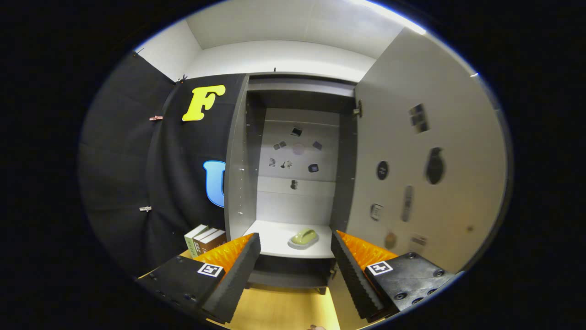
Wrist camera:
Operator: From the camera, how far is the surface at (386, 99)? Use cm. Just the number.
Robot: 22.9
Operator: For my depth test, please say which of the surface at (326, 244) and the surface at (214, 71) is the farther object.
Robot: surface at (214, 71)
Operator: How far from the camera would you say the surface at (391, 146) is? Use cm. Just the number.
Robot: 22.7
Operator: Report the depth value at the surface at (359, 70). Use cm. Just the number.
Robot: 96.3
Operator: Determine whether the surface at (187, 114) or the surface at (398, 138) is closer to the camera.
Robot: surface at (398, 138)
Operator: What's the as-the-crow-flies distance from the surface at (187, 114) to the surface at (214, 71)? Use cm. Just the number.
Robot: 46.0
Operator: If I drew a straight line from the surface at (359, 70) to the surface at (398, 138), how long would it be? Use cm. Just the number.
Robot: 129.3
